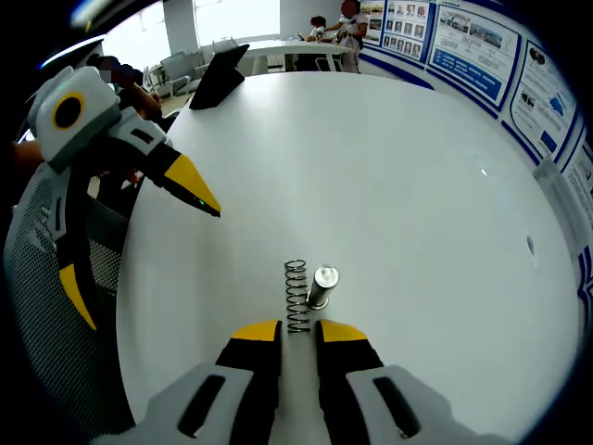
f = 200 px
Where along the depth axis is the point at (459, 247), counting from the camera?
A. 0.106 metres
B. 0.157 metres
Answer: B.
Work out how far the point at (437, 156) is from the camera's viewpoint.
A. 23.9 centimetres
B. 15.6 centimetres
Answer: A.
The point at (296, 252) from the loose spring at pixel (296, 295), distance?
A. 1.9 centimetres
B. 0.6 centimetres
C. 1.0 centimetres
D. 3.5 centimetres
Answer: D.
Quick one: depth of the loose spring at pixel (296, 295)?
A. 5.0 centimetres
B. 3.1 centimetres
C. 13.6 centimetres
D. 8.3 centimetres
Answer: C.
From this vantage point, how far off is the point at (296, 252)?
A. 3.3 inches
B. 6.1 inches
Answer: B.
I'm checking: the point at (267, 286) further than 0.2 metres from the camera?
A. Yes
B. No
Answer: B.
